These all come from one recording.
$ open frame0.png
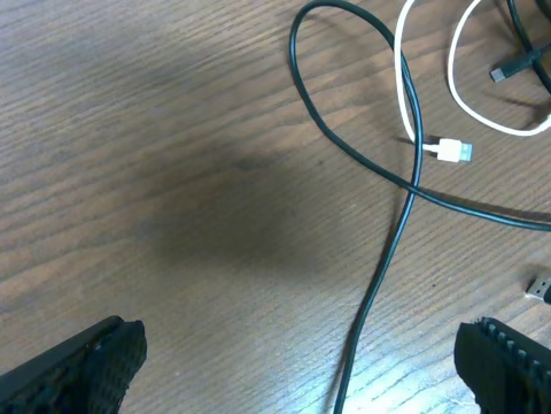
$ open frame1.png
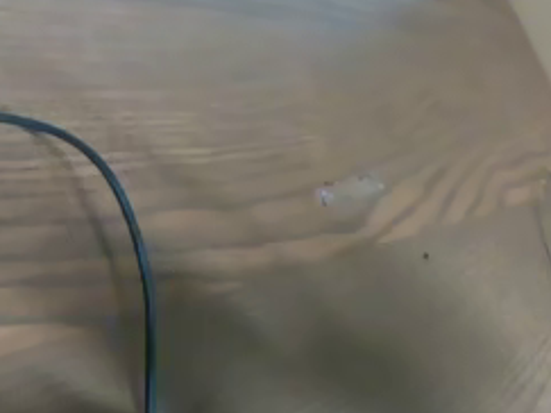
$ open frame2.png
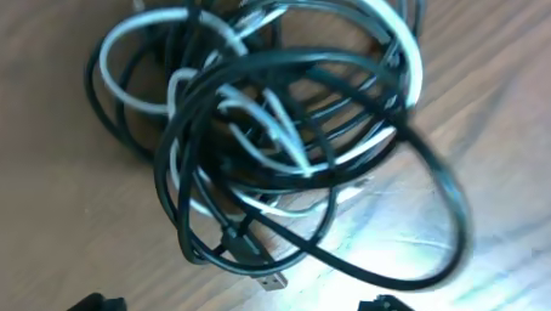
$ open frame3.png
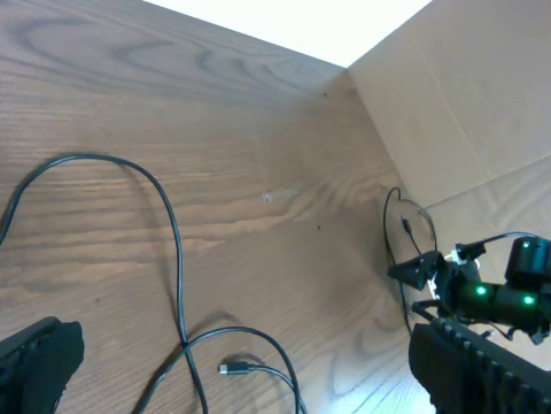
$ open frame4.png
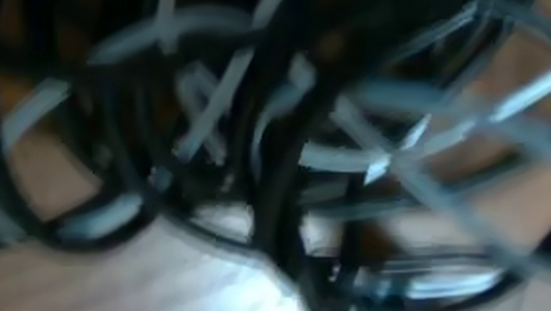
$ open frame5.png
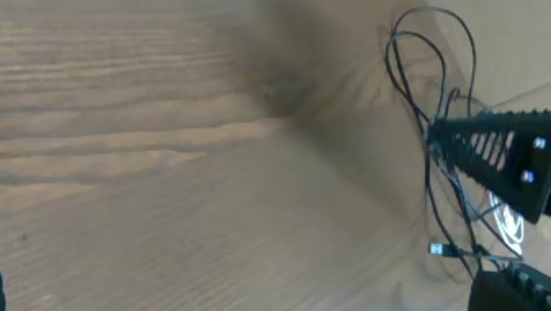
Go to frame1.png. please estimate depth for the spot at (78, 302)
Around 353 millimetres.
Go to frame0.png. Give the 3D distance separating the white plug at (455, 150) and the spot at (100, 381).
About 231 millimetres.
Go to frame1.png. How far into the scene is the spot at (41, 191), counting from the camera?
It's roughly 366 millimetres from the lens.
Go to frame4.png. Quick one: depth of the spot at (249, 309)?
Roughly 167 millimetres from the viewpoint.
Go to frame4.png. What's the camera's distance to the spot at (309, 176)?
I'd say 158 millimetres.
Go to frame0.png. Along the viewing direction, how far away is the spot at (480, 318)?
About 219 millimetres.
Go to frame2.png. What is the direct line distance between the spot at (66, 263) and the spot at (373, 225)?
My estimate is 175 millimetres.
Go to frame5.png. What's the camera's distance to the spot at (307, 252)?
478 millimetres, roughly.
